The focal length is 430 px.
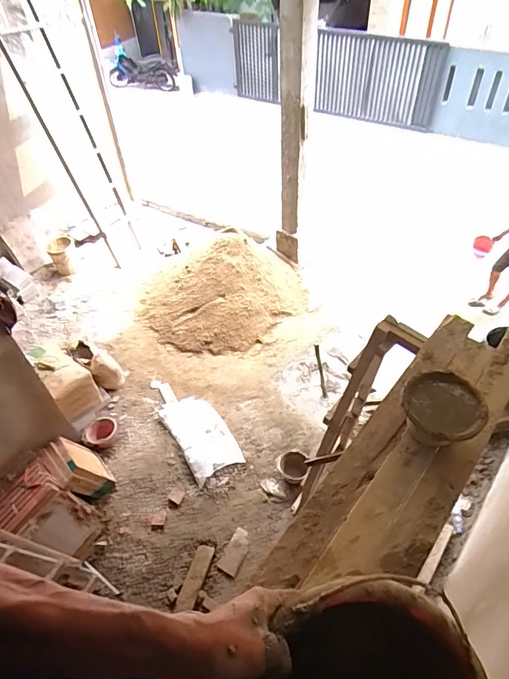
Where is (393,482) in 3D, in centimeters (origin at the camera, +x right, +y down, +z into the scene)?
(43.6, 44.9, 136.2)

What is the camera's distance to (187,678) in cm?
34.1

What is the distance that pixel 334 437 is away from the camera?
244.0 centimetres

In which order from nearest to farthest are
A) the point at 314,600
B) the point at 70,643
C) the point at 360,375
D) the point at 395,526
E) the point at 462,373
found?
the point at 70,643 < the point at 314,600 < the point at 395,526 < the point at 462,373 < the point at 360,375

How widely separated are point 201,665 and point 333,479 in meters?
1.097

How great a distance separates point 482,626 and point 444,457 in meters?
0.793

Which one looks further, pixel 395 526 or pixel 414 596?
pixel 395 526

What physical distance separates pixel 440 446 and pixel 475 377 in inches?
14.02

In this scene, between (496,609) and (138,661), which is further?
(496,609)

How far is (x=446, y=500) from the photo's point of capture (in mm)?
1296

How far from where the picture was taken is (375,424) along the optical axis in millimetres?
1487

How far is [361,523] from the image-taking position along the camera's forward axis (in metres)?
1.294

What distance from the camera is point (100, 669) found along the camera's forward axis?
34.1cm

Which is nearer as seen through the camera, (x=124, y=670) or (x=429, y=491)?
(x=124, y=670)

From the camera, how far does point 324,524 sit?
1.290 meters

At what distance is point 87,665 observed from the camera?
33.9 centimetres

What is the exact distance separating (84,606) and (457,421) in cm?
125.1

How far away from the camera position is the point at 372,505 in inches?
51.97

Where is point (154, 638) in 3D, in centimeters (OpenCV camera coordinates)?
(-7.8, 23.3, 33.8)

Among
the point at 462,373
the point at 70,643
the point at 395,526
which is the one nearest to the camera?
the point at 70,643

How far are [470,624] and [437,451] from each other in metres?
0.890

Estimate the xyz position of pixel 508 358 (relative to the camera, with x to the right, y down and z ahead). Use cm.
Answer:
(98.2, 7.3, 167.4)

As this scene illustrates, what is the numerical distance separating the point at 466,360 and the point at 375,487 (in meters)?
0.636
